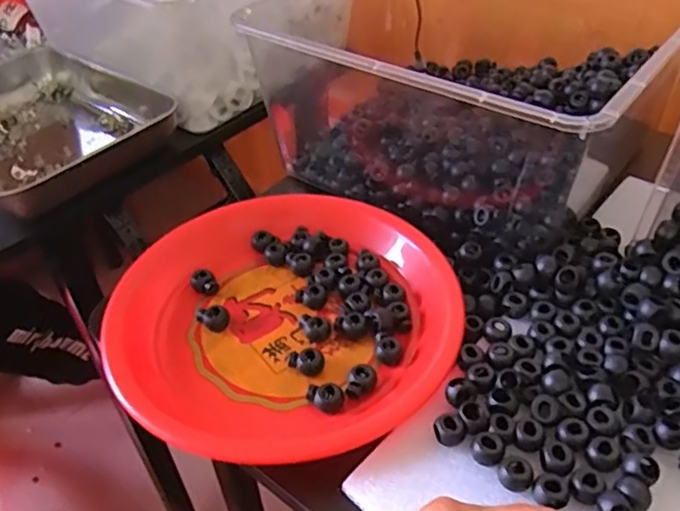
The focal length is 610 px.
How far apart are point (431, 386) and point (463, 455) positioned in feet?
0.14

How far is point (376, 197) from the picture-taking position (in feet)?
1.65

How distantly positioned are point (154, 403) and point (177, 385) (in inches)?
0.80

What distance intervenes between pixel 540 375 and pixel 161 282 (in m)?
0.26

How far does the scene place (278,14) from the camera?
629mm

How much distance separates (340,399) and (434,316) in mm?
88

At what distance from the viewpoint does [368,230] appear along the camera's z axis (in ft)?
1.55

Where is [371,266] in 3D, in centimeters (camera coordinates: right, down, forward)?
(2.3, 0.8, 44.8)

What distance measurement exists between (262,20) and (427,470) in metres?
0.47

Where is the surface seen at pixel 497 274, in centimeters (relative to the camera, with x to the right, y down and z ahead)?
(10.9, 1.4, 42.6)

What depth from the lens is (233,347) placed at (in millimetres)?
410

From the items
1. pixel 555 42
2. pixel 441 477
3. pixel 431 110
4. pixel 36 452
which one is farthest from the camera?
pixel 36 452

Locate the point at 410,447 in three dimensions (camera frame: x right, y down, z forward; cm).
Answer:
(3.9, 10.7, 34.3)

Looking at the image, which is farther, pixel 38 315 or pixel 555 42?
pixel 38 315

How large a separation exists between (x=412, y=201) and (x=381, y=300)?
0.10m

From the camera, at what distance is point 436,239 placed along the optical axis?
473 millimetres

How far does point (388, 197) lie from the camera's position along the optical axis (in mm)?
493

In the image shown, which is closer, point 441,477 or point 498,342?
point 441,477

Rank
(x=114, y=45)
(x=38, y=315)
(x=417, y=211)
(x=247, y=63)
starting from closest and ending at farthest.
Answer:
(x=417, y=211) < (x=247, y=63) < (x=114, y=45) < (x=38, y=315)

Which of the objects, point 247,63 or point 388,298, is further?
point 247,63

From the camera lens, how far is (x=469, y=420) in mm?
338

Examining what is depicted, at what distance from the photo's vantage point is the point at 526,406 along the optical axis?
34.9 cm

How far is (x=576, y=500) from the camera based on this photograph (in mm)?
312
